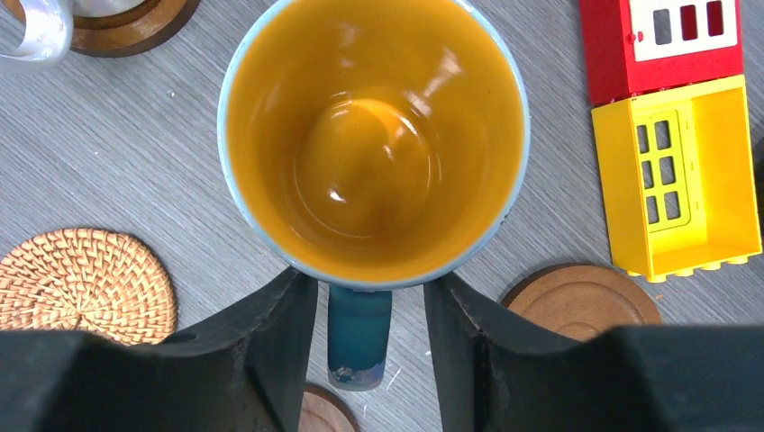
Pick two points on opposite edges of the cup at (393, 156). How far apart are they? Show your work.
True size ~ 7.5 cm
Edge pixels: (255, 230), (524, 88)
Size in the image = sqrt((524 - 255)**2 + (230 - 88)**2) = 304 px
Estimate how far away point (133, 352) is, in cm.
4.2
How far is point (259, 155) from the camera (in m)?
0.110
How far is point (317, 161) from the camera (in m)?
0.135
